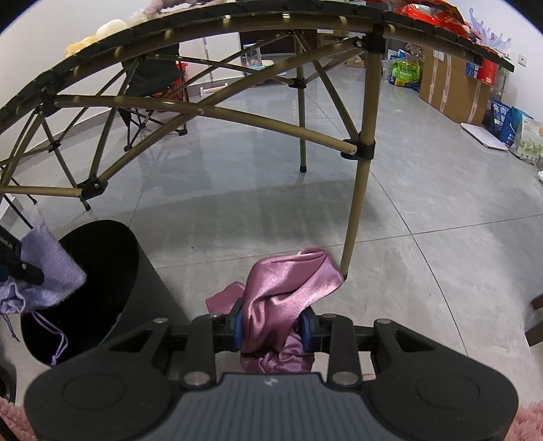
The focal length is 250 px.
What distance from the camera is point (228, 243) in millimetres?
630

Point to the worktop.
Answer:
[237,17]

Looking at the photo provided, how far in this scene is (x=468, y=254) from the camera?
553 mm

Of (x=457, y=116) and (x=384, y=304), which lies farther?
(x=457, y=116)

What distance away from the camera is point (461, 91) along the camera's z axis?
109.8 cm

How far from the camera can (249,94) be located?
1.50 m

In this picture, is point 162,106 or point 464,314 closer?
point 162,106

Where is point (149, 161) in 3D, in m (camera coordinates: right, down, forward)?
(-0.536, -0.363, 0.958)

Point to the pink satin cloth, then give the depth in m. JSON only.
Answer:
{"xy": [288, 284], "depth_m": 0.117}

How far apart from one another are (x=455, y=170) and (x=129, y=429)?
1.18 metres

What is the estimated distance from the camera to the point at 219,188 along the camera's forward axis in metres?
0.78

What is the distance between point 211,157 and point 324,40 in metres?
3.54

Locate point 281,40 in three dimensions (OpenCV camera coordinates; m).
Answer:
(0.125, -3.172, 2.942)

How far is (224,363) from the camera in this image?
1.424 feet

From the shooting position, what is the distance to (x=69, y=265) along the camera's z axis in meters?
0.24

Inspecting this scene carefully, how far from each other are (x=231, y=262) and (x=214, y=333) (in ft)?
1.66

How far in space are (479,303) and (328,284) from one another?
0.60 metres

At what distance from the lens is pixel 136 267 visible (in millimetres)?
375

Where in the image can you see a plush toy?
(79, 46)

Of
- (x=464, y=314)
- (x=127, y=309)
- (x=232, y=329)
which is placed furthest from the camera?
(x=464, y=314)
